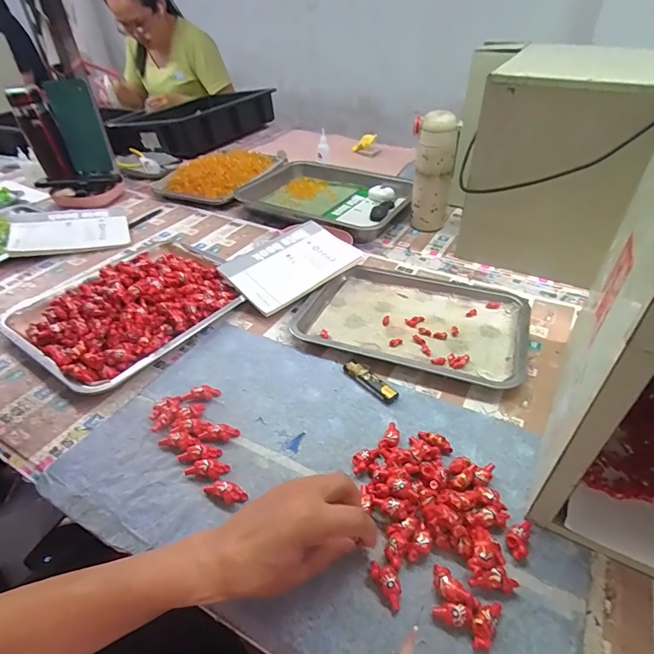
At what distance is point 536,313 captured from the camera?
2.034ft

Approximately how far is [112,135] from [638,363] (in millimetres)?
1496

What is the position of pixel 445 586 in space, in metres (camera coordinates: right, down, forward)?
(0.095, 0.207, 0.317)

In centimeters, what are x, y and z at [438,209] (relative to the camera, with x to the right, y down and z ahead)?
(21.2, -22.2, 79.9)

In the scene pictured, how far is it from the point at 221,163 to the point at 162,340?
63.6cm

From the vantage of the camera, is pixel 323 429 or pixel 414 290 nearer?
pixel 323 429

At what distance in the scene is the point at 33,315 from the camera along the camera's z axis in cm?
61.6

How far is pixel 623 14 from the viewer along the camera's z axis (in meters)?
1.668

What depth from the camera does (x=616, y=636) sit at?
0.299 m

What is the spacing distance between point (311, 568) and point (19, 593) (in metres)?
0.229

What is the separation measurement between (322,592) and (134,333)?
39.5 centimetres

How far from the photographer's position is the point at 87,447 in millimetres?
449

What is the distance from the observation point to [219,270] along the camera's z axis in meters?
0.682

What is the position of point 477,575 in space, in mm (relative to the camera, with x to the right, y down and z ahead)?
(123, 204, 325)

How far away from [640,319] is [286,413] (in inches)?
13.73

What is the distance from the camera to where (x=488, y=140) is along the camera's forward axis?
622mm

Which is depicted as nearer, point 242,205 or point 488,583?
point 488,583

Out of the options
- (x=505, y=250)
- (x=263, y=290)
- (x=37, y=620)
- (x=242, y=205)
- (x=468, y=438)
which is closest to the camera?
(x=37, y=620)

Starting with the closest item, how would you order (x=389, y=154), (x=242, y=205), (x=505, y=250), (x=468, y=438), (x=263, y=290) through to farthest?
(x=468, y=438) < (x=263, y=290) < (x=505, y=250) < (x=242, y=205) < (x=389, y=154)

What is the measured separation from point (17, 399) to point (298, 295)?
0.385m

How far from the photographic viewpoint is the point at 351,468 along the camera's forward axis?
1.354 feet

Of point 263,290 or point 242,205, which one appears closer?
point 263,290

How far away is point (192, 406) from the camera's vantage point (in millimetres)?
486
